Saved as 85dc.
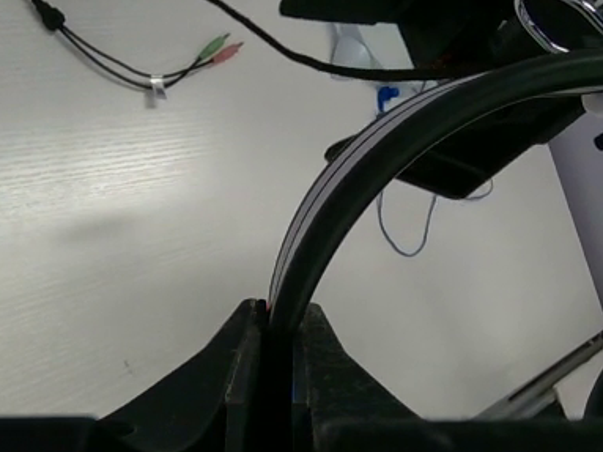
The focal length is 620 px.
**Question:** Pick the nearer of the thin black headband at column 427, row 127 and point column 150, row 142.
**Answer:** thin black headband at column 427, row 127

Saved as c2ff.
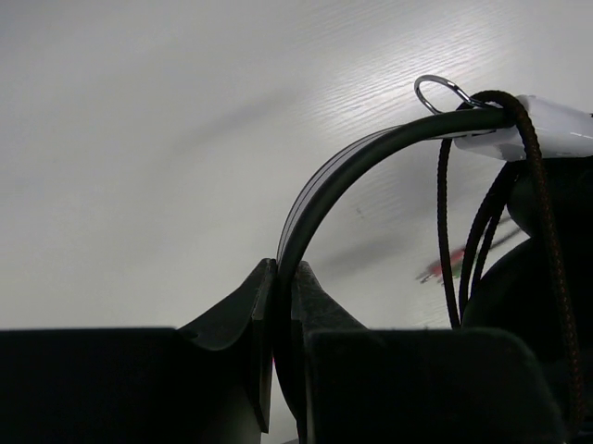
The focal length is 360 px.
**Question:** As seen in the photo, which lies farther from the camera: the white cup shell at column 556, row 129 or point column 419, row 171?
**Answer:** point column 419, row 171

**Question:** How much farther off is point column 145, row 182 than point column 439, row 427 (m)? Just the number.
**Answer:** 0.336

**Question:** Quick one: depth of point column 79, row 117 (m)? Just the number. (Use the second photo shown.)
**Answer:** 0.369

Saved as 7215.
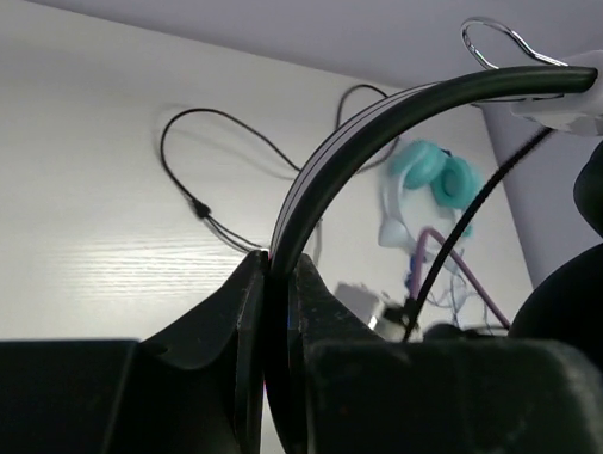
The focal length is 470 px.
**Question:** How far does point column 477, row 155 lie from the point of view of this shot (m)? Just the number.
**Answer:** 0.926

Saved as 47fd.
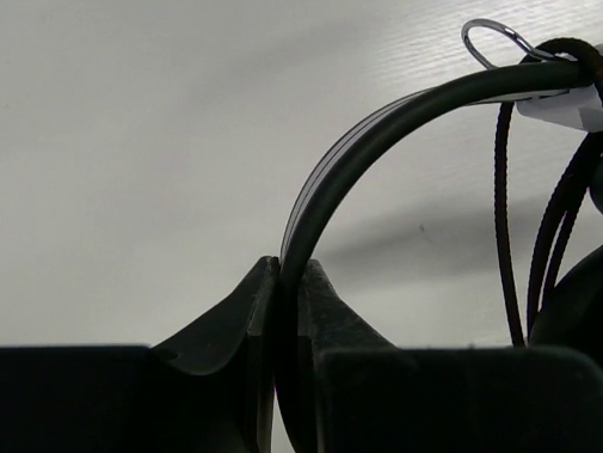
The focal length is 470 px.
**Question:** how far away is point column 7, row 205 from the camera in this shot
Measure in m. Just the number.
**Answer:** 0.354

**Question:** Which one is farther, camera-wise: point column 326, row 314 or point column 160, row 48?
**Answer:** point column 160, row 48

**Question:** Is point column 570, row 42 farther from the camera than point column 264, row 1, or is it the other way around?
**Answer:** point column 264, row 1

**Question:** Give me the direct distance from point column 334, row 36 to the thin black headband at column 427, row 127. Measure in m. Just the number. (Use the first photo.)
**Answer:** 0.583

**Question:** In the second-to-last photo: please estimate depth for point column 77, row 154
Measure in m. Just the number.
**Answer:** 0.511

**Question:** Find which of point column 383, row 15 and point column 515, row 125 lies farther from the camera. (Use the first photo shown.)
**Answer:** point column 383, row 15

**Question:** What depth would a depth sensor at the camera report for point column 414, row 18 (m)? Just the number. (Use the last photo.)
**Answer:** 0.289

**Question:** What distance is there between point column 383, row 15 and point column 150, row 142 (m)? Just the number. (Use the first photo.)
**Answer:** 0.245

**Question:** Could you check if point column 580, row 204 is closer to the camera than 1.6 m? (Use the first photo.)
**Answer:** yes

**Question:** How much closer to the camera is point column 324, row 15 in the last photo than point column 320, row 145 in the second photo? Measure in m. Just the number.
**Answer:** 0.046

